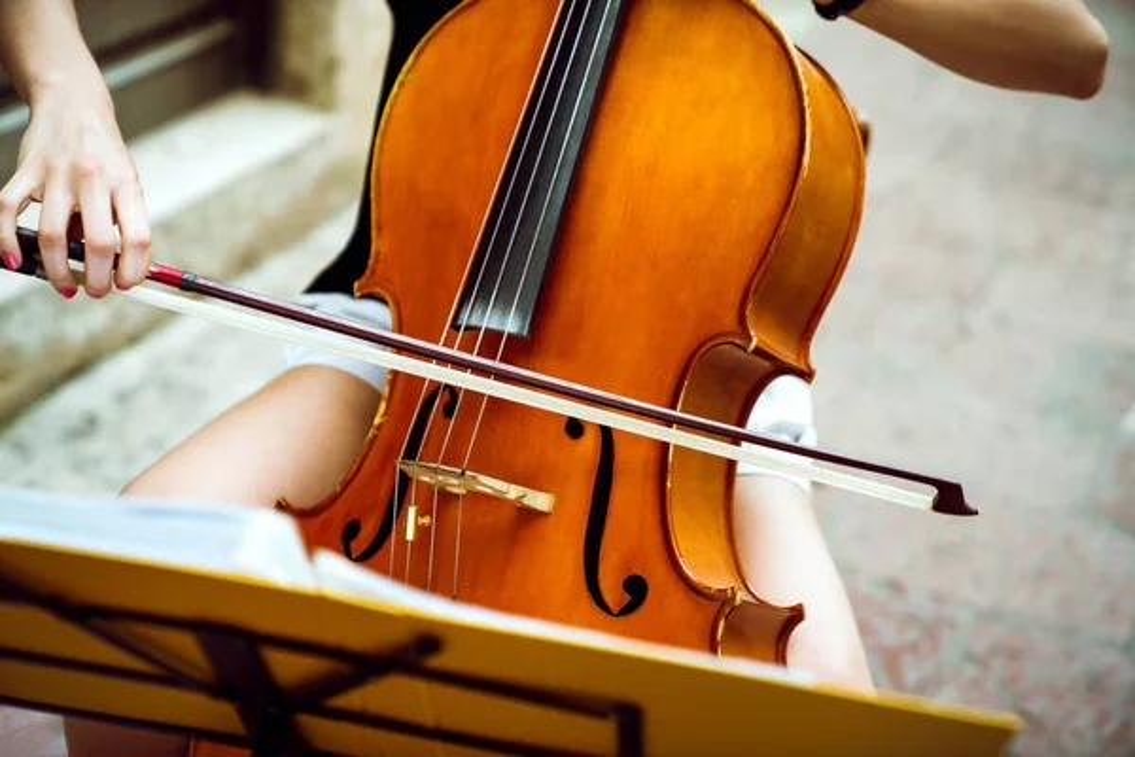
Question: Compute the real length of the cello bridge at (477,485).
Answer: Best guess, 3.5 inches.

Question: From the camera, how far is the cello bridge at (477,485)?
Answer: Roughly 37.5 inches.

